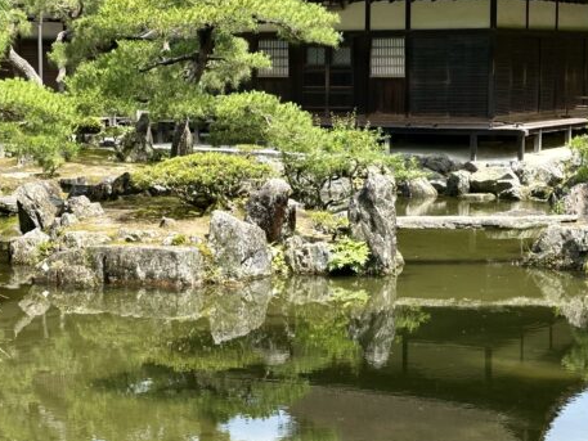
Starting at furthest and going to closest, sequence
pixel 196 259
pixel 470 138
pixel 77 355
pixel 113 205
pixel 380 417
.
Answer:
pixel 470 138, pixel 113 205, pixel 196 259, pixel 77 355, pixel 380 417

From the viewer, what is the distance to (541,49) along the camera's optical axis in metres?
23.7

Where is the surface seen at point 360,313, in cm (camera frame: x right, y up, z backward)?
(69, -97, -1227)

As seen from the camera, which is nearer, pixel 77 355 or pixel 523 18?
pixel 77 355

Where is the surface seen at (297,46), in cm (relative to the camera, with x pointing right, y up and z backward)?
(7, 354, -2371)

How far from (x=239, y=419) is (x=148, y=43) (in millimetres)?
8153

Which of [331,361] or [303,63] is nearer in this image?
[331,361]

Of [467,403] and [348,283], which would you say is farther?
[348,283]

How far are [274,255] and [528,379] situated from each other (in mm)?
4777

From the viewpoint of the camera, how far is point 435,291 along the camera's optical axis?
13.3 meters

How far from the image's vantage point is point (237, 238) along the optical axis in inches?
533

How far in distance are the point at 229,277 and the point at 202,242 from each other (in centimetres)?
67

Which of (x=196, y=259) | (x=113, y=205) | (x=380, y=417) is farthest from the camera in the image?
(x=113, y=205)

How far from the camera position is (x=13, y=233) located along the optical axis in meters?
15.6

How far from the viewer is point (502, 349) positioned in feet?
35.7

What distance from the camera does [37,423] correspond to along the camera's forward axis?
28.6ft

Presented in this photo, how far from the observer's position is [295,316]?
40.0 ft

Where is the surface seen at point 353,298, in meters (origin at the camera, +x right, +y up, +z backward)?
(0.64, -0.86, -12.89)

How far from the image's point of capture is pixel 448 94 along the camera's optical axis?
73.8 feet

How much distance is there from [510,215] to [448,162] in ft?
14.8

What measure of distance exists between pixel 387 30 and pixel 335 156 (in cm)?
816

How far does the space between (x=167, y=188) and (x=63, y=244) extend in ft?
8.30

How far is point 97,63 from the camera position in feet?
51.8
